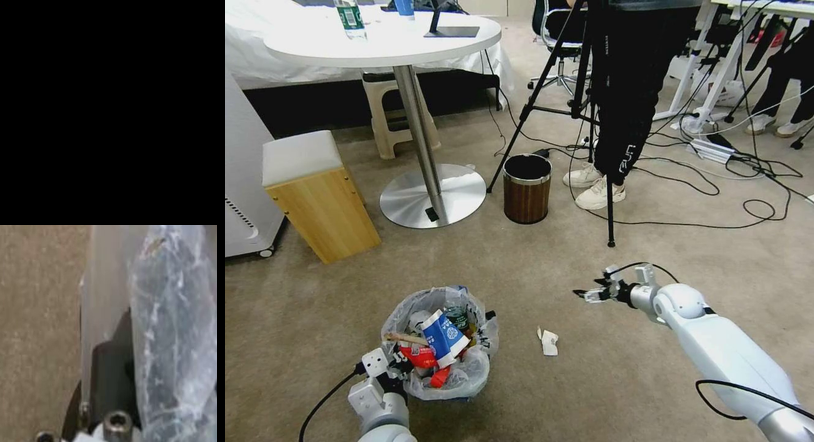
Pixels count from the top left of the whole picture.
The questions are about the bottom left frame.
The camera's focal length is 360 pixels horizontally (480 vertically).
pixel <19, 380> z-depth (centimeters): 39.2
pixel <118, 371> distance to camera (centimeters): 10.9
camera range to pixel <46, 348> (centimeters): 41.5
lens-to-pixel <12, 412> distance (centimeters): 37.5
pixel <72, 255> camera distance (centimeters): 48.4
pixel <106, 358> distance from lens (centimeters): 11.0
